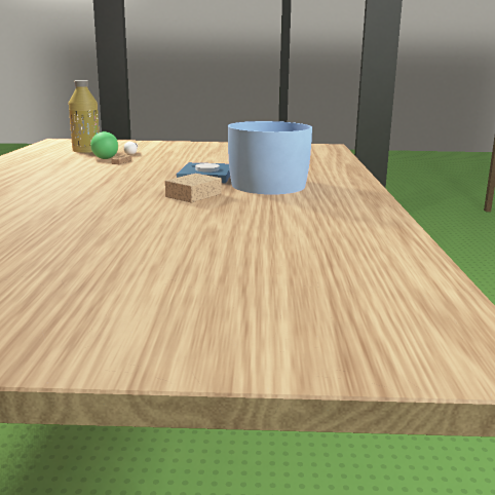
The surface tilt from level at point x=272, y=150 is 89 degrees.
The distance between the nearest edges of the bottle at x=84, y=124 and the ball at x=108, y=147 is 7.0 cm.
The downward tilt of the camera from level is 21 degrees.
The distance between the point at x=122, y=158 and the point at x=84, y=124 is 18.1 cm.
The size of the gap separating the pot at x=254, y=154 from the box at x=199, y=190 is 3.5 cm.
